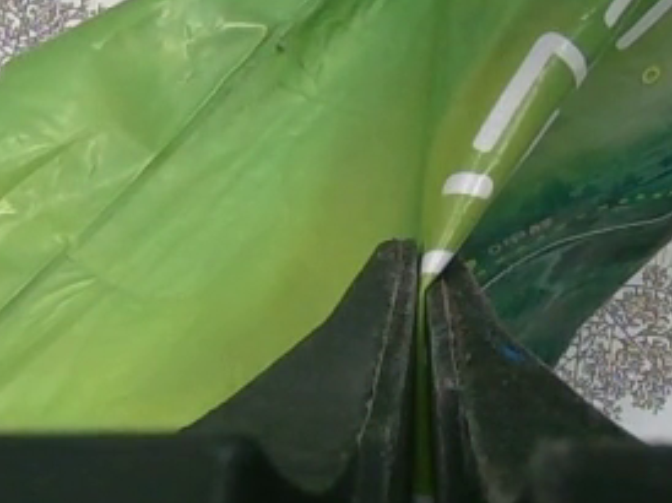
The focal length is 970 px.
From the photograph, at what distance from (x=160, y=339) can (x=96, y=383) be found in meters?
0.011

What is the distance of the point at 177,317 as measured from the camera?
0.159m

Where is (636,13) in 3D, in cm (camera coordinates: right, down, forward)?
(5.0, -3.9, 15.3)

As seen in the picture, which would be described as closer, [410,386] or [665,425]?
[410,386]

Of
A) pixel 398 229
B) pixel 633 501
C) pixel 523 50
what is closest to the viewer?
pixel 633 501

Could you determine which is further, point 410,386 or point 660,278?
point 660,278

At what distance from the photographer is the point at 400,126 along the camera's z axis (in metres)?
0.171

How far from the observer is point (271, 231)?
0.542 ft

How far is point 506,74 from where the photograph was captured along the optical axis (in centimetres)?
13.5

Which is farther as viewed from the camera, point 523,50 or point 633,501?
point 523,50

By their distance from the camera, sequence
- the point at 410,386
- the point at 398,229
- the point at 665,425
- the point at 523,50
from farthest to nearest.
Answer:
the point at 665,425, the point at 398,229, the point at 523,50, the point at 410,386

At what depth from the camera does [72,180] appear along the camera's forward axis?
0.169 m

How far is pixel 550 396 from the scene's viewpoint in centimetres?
8.8

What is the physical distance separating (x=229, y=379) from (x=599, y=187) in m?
0.082

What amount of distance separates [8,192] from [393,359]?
3.67 inches

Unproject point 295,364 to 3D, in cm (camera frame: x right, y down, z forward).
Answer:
(-0.4, 1.1, 9.9)

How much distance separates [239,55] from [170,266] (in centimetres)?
4.3

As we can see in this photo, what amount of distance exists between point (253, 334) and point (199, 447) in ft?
0.399

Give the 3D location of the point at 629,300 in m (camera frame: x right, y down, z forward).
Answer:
(0.099, 0.017, 0.321)

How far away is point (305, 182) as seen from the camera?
0.553 ft

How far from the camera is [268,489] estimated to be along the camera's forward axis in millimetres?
39

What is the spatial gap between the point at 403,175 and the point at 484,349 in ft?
0.228

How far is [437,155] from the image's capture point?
0.454ft
